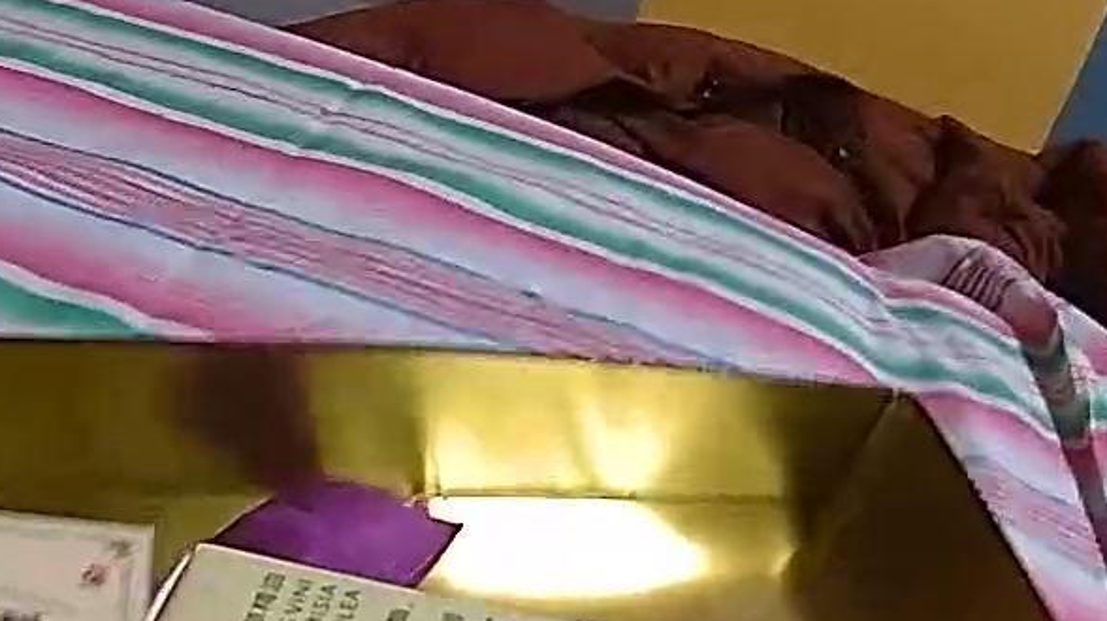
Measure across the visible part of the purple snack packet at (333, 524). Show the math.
Actual span ≈ 4.4 cm
Edge pixels: (253, 508), (446, 548)
Span in pixels = √((446 − 253)² + (548 − 508)²) = 197 px
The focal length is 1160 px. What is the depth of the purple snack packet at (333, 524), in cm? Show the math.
Depth = focal length × actual span ÷ span in pixels = 1160 × 4.4 ÷ 197 = 25.9 cm
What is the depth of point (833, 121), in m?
0.695
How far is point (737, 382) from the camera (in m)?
0.310
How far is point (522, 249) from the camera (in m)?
0.417
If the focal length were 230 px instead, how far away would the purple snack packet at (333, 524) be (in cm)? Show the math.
Depth = focal length × actual span ÷ span in pixels = 230 × 4.4 ÷ 197 = 5.1 cm
